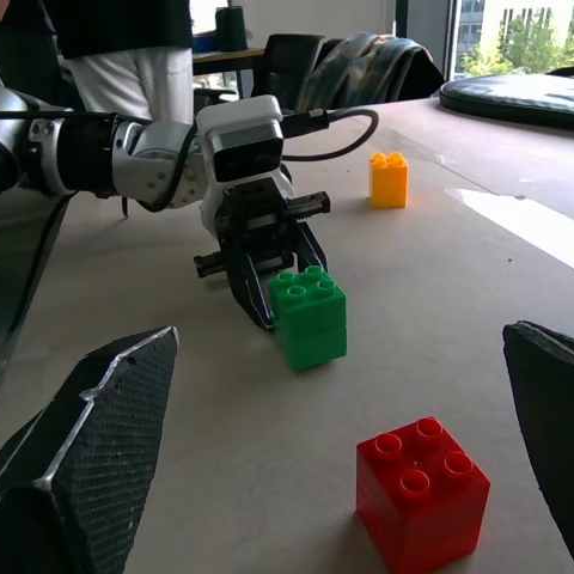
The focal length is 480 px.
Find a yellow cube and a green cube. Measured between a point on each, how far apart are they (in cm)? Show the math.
Yellow cube: pixel (389, 172), depth ≈ 40.2 cm
Green cube: pixel (306, 299), depth ≈ 22.6 cm
Offset in the image plane ≈ 12.6 cm
Depth offset = 40.2 - 22.6 = 17.6 cm
Total distance = sqrt(offset in the image plane^2 + depth offset^2) = sqrt(12.6^2 + 17.6^2) = 21.6 cm
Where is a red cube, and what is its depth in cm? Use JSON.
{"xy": [421, 490], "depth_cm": 13.7}
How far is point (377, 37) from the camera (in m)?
1.134
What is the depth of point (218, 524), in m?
0.175
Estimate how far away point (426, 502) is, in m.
0.137
